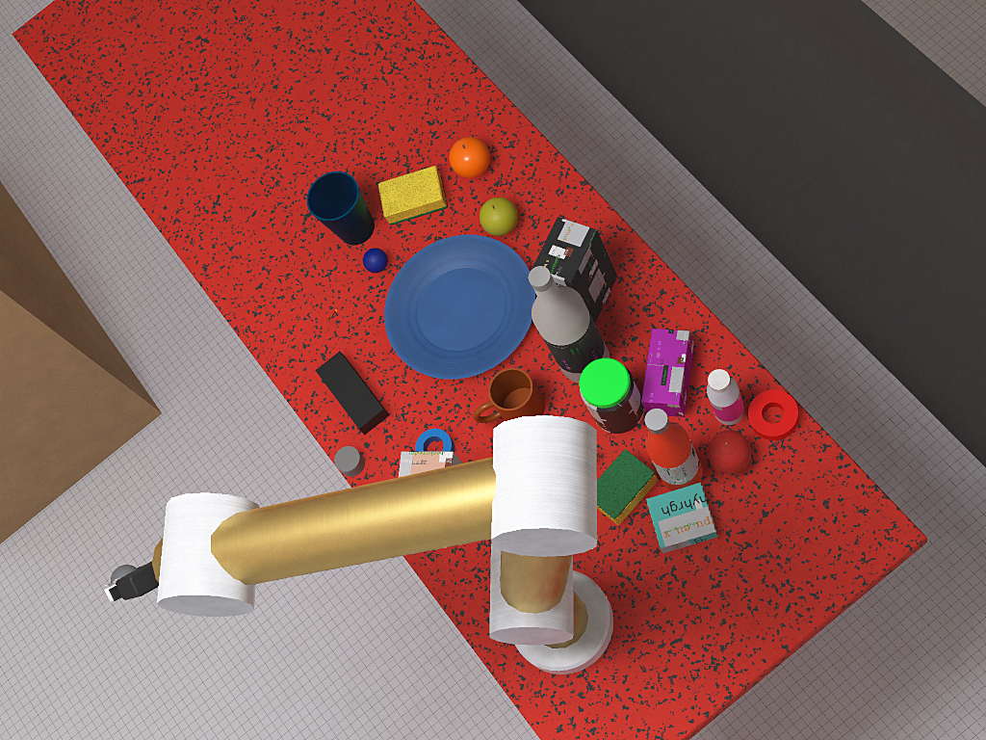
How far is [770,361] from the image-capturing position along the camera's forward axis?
10.025 ft

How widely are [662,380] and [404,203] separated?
20.98 inches

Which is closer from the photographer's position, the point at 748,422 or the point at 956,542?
the point at 748,422

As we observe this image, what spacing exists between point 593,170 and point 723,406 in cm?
121.6

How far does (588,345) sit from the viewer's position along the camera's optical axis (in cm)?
224.5

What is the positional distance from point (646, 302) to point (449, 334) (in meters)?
0.309

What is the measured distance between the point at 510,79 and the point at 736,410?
4.714 ft

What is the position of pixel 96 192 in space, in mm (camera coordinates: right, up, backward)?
(-912, 409, -3622)

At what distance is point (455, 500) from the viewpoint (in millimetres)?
1625

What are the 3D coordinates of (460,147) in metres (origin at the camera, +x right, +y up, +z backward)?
(-0.051, 0.350, -2.482)

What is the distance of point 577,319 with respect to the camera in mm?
2174

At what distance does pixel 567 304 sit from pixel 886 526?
53.2 cm

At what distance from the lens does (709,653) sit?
215.4cm

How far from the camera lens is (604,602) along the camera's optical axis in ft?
7.158

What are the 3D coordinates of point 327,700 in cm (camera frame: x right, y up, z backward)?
(-31.8, -63.8, -303.4)

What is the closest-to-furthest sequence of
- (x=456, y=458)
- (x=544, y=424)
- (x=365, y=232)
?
(x=544, y=424)
(x=456, y=458)
(x=365, y=232)

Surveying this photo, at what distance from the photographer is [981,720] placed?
2.720m

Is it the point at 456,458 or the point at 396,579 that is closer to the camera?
the point at 456,458

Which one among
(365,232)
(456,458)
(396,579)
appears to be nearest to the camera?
(456,458)

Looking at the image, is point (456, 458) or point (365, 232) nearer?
point (456, 458)

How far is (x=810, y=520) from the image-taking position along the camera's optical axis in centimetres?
218.6

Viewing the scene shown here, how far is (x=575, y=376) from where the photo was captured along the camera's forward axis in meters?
2.325

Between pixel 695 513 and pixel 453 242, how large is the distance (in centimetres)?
59.6
